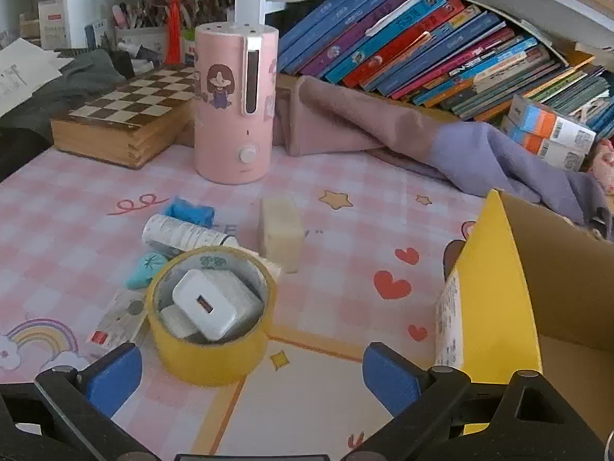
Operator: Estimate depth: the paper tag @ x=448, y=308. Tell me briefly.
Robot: The paper tag @ x=448, y=308 sits 26.5 cm from the camera.
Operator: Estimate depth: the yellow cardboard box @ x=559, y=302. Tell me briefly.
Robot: The yellow cardboard box @ x=559, y=302 sits 24.7 cm from the camera.
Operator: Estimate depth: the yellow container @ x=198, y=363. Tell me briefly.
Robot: The yellow container @ x=198, y=363 sits 23.1 cm from the camera.
